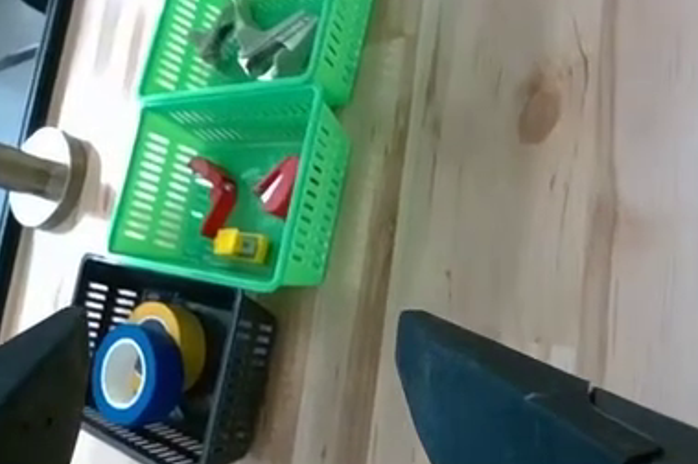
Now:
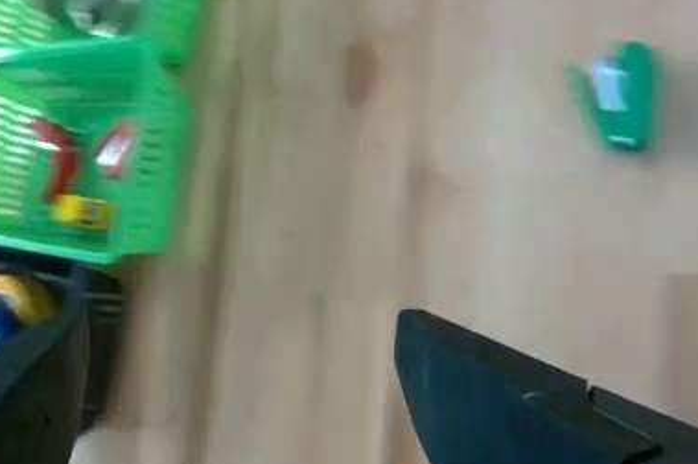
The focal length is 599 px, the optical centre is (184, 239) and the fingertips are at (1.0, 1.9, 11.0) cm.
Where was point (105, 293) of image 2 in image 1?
[259, 323]
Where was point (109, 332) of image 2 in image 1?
[262, 362]
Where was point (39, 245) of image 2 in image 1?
[198, 273]
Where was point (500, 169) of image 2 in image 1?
out of view
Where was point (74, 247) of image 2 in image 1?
[233, 276]
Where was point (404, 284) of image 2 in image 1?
[588, 324]
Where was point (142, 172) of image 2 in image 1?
[306, 206]
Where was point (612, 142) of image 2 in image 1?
out of view
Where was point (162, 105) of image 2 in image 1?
[326, 144]
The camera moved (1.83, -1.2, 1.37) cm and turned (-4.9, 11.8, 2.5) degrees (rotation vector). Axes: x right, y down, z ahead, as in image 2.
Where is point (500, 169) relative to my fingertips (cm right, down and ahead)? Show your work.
In image 1: out of view, so can't triangulate
Depth ≈ 25.0 cm
Right of the camera = (x - centre x) · depth / focal length = (500 - 184) · 25.0 / 599 = 13.2 cm
Down from the camera = (y - centre y) · depth / focal length = (169 - 239) · 25.0 / 599 = -2.9 cm
Offset = (right, down, depth) - fingertips = (13.2, -2.9, 25.0) - (1.0, 1.9, 11.0) = (12.2, -4.8, 14.0) cm
Between the fingers? no
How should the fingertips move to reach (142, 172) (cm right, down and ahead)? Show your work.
In image 1: (306, 206)
Lens distortion: small
With the camera's turn undone = (306, 206) rotated by (4.9, -11.8, -2.5) degrees = (179, 153)
Disparity in x = 179 - 142 = 37 px
Pixels from centre = 179 - 184 = -5 px
Depth = (focal length · move right - pixels from centre · move ahead) / disparity = (599 · 1.83 - (-5) · 1.37) / 37 = (1096.17 - (-6.85)) / 37 = 1103.02 / 37 = 29.8 cm
Right of the camera = (x - centre x) · depth / focal length = (142 - 184) · 29.8 / 599 = -2.1 cm
Down from the camera = (y - centre y) · depth / focal length = (172 - 239) · 29.8 / 599 = -3.3 cm
Offset = (right, down, depth) - fingertips = (-2.1, -3.3, 29.8) - (1.0, 1.9, 11.0) = (-3.1, -5.2, 18.8) cm
Between the fingers? no
